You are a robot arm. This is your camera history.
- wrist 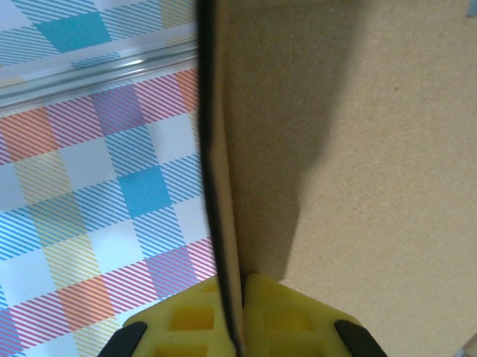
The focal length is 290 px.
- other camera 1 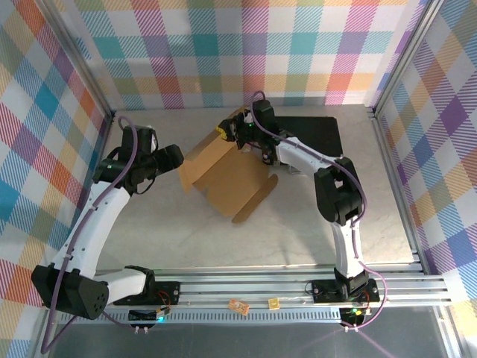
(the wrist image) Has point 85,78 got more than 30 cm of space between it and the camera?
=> Yes
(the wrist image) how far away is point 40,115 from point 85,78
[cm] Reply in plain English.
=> Best guess: 11.5 cm.
